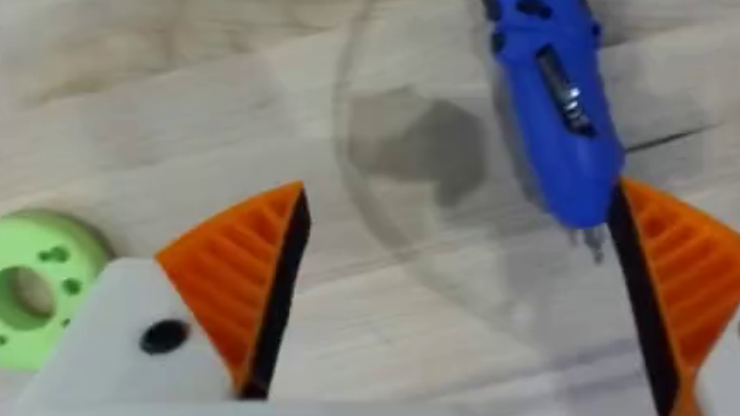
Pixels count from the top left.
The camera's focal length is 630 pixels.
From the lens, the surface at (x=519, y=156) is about 343 mm away.
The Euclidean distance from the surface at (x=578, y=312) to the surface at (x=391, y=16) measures 201 mm.
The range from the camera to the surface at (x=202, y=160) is 365 mm.
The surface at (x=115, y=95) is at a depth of 362 mm.
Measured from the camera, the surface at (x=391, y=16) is 334 mm away.
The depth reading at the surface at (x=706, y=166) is 332 mm.
